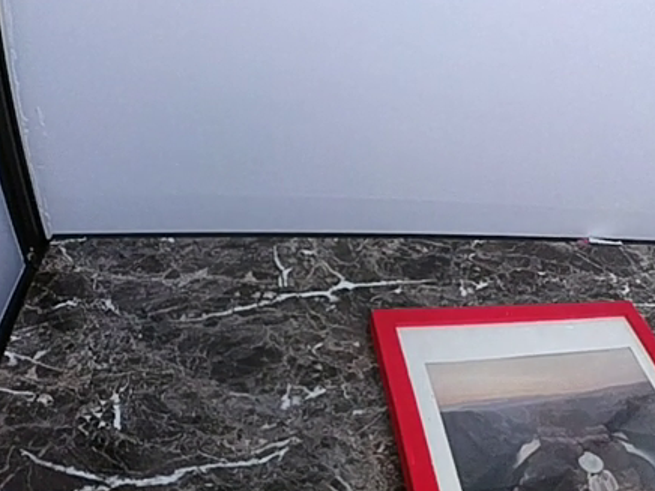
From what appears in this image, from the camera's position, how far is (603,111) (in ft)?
1.961

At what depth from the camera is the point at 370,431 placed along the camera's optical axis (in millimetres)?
417

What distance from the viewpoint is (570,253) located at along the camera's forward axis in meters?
0.661

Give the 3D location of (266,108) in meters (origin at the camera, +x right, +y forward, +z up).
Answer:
(-0.066, 0.554, 0.151)

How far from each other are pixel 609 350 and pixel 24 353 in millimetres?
609

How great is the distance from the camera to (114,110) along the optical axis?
529 millimetres

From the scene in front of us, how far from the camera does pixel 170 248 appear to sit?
58.4 cm

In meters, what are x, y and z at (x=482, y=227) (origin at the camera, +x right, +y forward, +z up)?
(0.213, 0.685, 0.026)

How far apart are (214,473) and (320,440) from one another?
3.62 inches

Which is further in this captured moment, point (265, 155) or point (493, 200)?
point (493, 200)

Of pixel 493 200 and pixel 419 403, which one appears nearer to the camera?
pixel 419 403

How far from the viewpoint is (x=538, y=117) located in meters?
0.595

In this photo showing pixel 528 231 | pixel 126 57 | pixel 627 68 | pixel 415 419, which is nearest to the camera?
pixel 415 419

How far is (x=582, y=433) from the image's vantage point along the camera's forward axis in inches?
16.39

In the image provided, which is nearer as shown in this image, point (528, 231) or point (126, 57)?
point (126, 57)

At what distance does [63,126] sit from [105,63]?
94 millimetres

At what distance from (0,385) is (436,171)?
0.540 meters

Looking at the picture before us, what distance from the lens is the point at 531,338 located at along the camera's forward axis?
1.678 ft

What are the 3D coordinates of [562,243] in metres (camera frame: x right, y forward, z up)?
(0.330, 0.674, 0.005)

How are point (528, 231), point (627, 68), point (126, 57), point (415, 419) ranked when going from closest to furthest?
point (415, 419) < point (126, 57) < point (627, 68) < point (528, 231)

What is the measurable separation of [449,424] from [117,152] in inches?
18.11

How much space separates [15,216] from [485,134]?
58.9 cm

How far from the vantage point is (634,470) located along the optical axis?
0.384 metres
